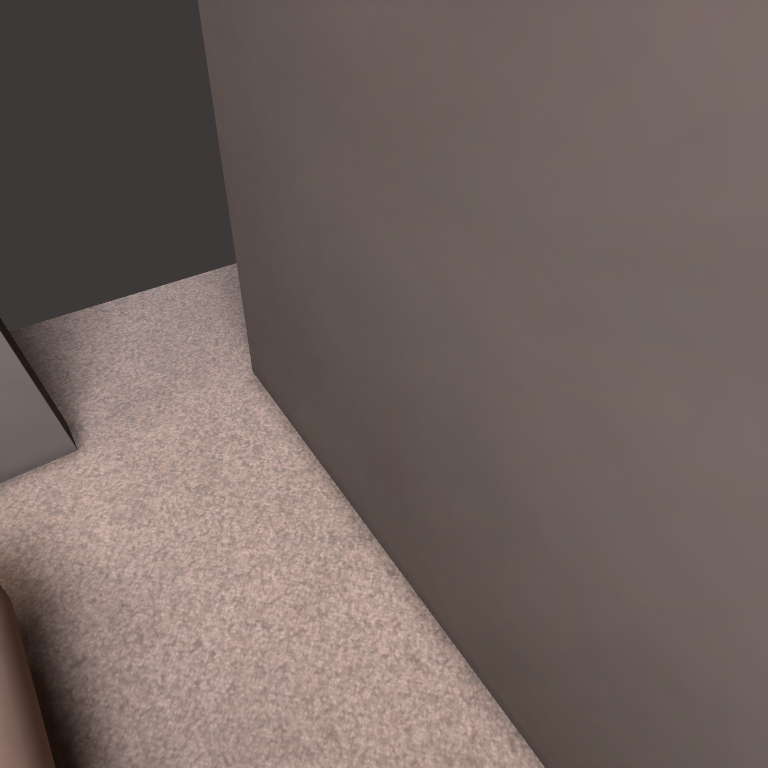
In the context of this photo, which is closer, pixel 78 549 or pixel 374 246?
pixel 374 246

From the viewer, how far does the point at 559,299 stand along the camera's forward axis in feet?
1.451

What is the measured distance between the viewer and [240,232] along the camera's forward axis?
1.040 m

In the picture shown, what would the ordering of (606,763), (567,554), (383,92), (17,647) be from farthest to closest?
(17,647) > (606,763) > (567,554) > (383,92)

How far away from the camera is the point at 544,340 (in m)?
0.476

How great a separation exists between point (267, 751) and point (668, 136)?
3.383ft

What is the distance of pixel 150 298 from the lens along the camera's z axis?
1585 mm

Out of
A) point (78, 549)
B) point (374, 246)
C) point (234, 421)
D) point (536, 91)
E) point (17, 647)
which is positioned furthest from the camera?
point (234, 421)

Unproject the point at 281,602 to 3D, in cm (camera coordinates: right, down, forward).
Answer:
(-21.1, 45.0, 101.3)

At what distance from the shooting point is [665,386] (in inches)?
15.45

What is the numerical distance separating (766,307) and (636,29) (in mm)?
194

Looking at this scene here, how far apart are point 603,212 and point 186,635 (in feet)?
3.320

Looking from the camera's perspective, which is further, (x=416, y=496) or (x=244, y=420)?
(x=244, y=420)

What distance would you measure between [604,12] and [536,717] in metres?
0.947

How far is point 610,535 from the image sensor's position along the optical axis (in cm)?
50.9

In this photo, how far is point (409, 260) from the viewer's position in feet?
1.969

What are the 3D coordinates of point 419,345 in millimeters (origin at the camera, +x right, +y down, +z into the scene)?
(47, -51, 657)

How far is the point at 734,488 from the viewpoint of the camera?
0.380 metres

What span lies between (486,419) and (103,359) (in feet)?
4.008

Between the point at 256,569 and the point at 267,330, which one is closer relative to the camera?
the point at 256,569

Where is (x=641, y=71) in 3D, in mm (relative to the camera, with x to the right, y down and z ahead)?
(166, -202, 318)

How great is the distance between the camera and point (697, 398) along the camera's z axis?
375 mm

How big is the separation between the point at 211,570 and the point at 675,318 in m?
0.996
